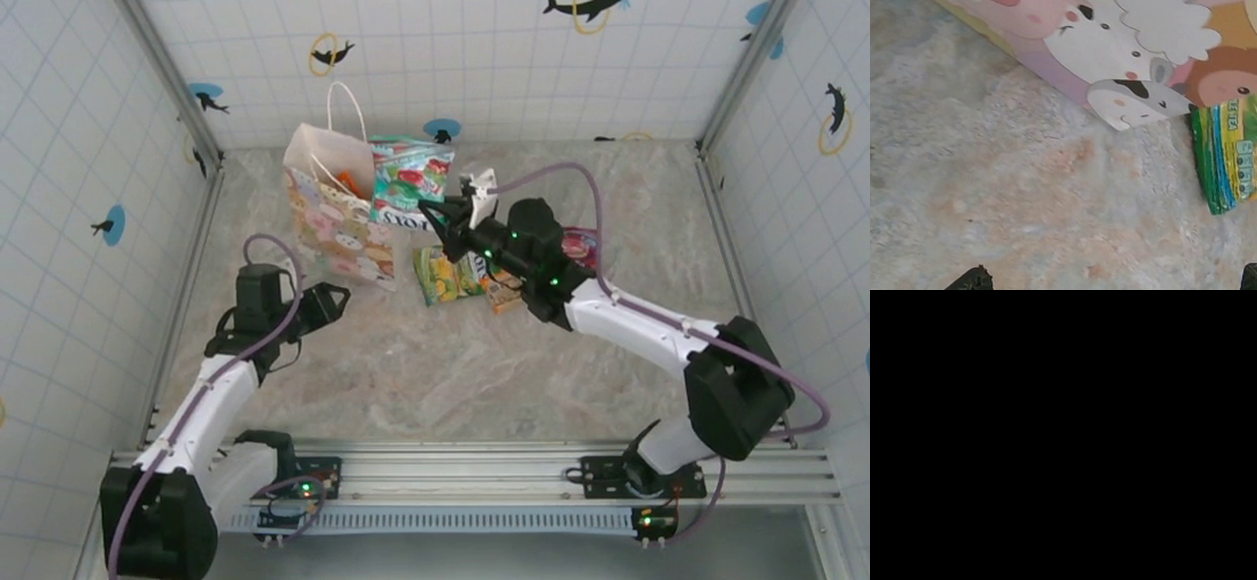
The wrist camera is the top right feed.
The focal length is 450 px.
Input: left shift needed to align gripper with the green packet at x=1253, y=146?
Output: nope
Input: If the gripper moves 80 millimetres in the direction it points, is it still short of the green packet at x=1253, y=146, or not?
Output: yep
